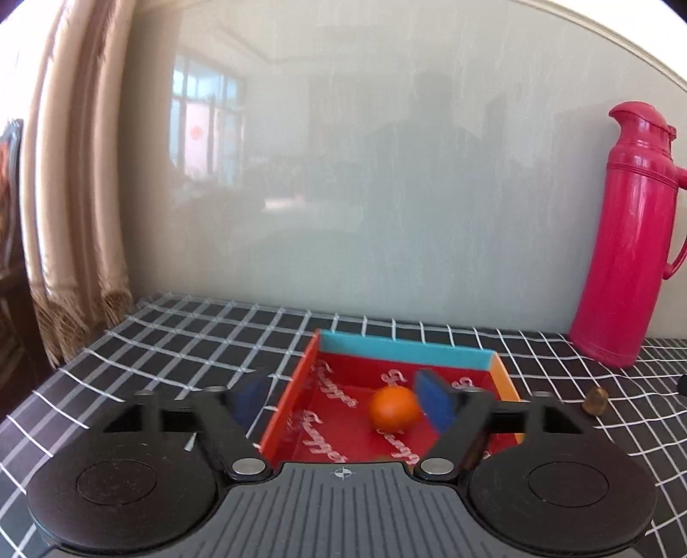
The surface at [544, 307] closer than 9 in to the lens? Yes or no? No.
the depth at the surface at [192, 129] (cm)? 42.5
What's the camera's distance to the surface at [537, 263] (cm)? 43.0
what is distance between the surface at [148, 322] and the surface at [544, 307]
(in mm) 600
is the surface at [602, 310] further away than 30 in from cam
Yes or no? No.
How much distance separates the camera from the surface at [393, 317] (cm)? 49.3
